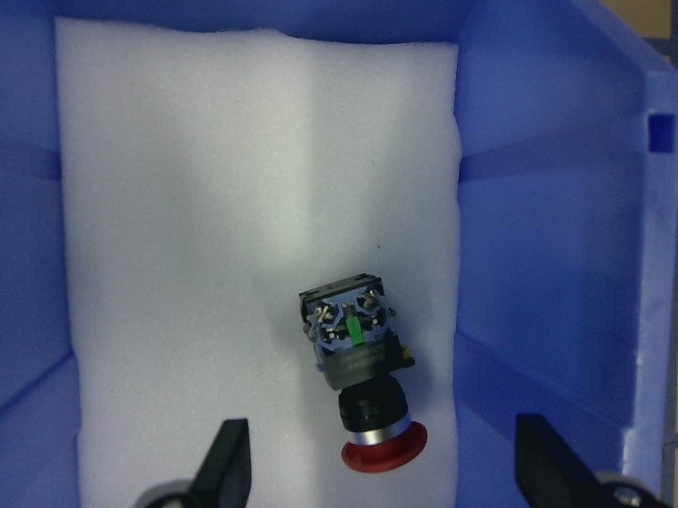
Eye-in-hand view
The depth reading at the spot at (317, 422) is 9.1 inches.
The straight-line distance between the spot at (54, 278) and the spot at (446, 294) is 6.6 inches.
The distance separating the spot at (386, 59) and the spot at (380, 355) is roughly 5.1 inches.
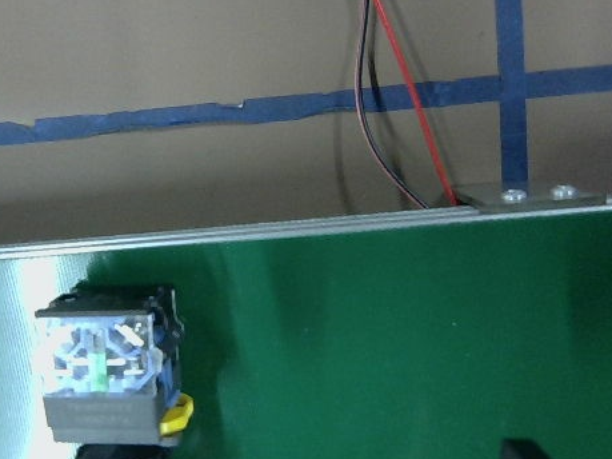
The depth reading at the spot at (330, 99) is 9.9 inches.
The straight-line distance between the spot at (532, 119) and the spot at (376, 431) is 5.4 inches.
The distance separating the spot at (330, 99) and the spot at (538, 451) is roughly 6.2 inches.
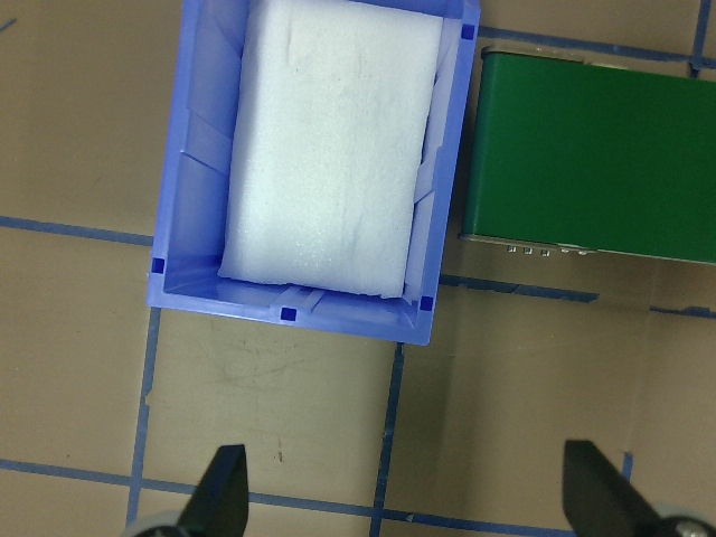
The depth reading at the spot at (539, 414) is 20.0 inches.
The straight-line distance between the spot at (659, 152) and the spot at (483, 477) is 13.3 inches.
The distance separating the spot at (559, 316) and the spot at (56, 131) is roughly 20.2 inches.
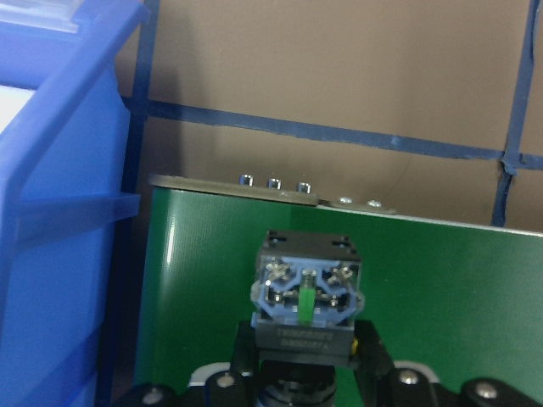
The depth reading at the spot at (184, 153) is 9.9 inches.
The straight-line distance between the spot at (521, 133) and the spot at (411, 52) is 3.6 inches.
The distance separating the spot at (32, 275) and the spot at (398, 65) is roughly 9.2 inches.
